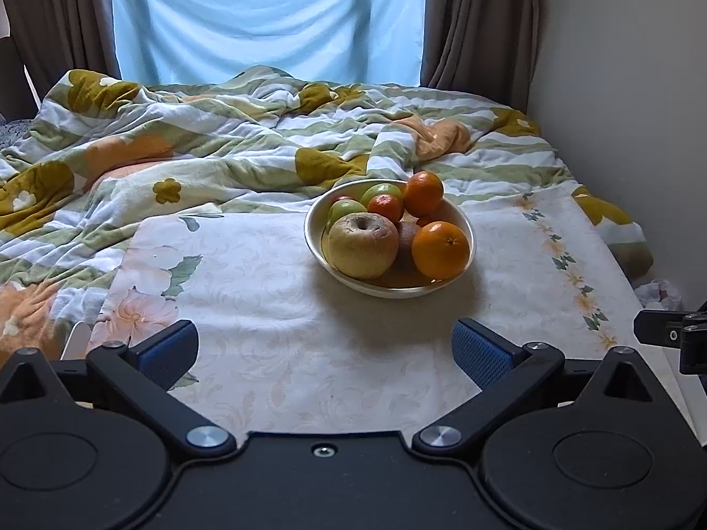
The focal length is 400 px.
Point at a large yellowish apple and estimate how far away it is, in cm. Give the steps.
Pixel: (364, 239)
Endpoints: (328, 245), (398, 245)
Apparent span = 398 − 328 = 70 px
Actual span ≈ 6.7 cm
Depth = focal length × actual span / apparent span = 400 × 6.7 / 70 = 38.3 cm
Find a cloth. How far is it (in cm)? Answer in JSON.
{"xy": [482, 15], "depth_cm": 126.1}
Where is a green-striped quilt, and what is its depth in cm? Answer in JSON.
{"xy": [13, 256], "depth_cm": 67.9}
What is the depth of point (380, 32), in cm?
146.7
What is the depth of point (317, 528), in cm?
4.2
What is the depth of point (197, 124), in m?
0.98
